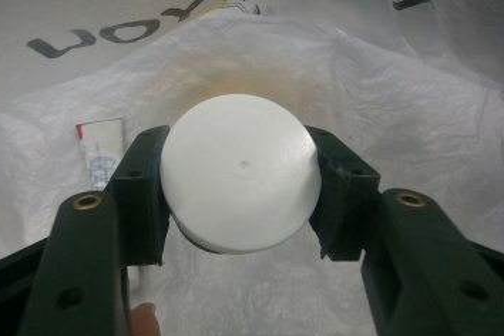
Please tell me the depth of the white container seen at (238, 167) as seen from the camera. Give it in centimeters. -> ~6.9 cm.
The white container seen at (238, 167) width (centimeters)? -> ~3.7 cm.
